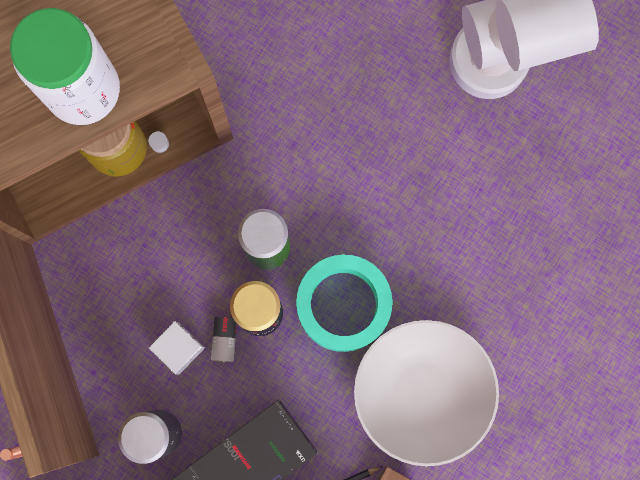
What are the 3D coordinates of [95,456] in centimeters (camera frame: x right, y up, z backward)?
(-25.1, -24.2, -134.8)

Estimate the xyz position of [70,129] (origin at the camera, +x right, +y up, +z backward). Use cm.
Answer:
(-23.4, 10.3, -112.7)

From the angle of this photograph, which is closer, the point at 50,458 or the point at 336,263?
the point at 50,458

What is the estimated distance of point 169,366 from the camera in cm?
134.8

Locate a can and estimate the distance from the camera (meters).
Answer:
(149, 436), 1.248 meters

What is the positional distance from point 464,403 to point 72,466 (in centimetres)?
45.4

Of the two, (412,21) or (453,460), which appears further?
(412,21)

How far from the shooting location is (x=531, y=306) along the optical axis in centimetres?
140.1

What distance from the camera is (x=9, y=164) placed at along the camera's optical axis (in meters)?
1.123

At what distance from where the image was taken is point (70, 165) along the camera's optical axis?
1401mm

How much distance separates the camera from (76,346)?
1.392m

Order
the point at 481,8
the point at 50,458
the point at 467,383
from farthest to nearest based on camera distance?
1. the point at 467,383
2. the point at 481,8
3. the point at 50,458

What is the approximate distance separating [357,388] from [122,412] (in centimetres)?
27.4

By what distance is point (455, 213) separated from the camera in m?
1.414

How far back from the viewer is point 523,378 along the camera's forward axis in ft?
4.565

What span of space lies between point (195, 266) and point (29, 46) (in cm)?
46.7

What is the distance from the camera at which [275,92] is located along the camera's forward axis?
56.31 inches

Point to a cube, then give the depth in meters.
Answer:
[176,347], 1.351 meters

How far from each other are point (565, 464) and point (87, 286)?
58.8 centimetres
